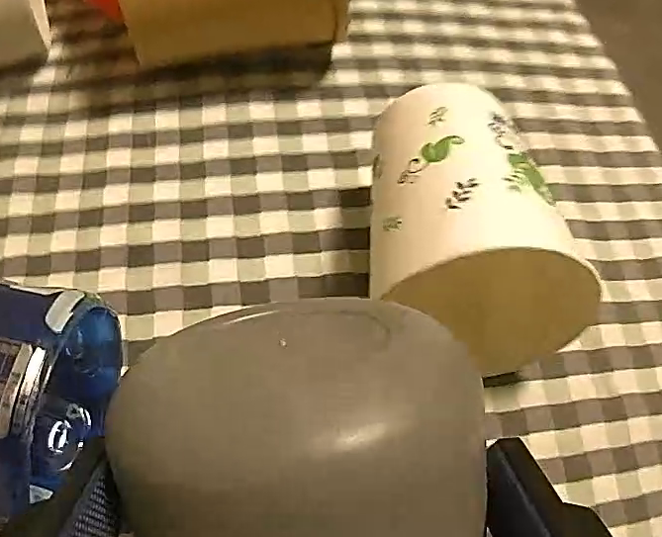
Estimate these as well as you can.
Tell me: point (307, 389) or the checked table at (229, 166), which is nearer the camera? Point (307, 389).
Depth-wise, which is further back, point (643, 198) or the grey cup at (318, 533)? Point (643, 198).
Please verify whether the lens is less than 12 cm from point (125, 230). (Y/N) N.
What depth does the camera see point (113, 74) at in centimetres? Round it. 26 cm.
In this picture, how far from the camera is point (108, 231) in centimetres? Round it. 22 cm.
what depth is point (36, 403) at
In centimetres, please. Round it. 12 cm.
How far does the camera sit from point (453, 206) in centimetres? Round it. 16 cm.
